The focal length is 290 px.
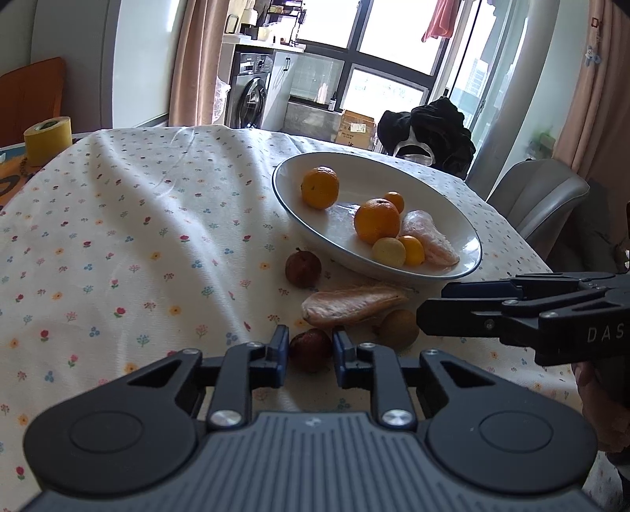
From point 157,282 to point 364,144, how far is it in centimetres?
245.4

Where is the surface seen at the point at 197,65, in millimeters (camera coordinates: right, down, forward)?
(-439, -763, 881)

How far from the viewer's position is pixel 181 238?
7.68 inches

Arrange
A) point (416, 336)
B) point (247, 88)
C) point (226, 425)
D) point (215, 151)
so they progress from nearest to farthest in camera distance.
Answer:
point (226, 425) → point (416, 336) → point (215, 151) → point (247, 88)

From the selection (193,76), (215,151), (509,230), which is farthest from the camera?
(193,76)

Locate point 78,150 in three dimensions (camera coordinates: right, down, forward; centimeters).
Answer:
(-31.2, -15.0, 27.7)

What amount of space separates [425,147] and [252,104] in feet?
3.85

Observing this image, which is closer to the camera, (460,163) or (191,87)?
(191,87)

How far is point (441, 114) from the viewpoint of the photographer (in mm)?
1072

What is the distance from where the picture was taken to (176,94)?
90.8 centimetres

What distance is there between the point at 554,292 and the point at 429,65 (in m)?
2.81

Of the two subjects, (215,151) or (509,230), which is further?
(509,230)

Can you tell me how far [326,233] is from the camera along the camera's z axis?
0.25m

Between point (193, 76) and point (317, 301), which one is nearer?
point (317, 301)

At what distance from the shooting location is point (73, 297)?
0.473 feet

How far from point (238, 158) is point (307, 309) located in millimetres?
252

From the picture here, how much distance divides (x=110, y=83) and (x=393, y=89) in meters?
2.48

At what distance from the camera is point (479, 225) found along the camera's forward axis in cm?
37.6

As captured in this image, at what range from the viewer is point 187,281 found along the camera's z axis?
175 millimetres

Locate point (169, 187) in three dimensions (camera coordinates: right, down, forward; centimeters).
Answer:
(-14.4, -7.6, 26.5)

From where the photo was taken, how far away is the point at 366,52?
83.82 inches

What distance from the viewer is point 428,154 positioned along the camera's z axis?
1.11 m

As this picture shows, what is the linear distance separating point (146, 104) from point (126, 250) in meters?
0.92
